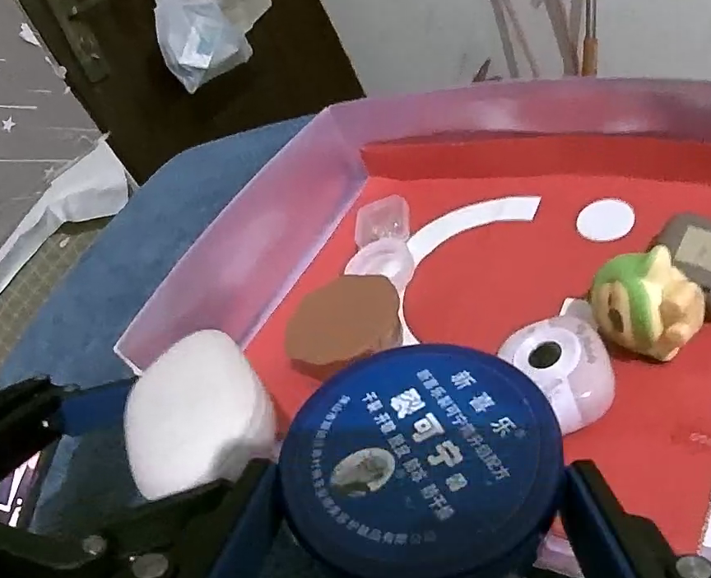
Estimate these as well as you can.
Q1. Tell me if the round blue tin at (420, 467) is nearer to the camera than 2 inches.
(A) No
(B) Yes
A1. (A) No

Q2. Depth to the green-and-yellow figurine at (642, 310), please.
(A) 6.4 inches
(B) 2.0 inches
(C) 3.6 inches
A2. (A) 6.4 inches

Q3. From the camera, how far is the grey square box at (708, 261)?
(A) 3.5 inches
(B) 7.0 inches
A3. (B) 7.0 inches

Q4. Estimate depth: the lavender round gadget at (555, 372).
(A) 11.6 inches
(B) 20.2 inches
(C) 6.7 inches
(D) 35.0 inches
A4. (C) 6.7 inches

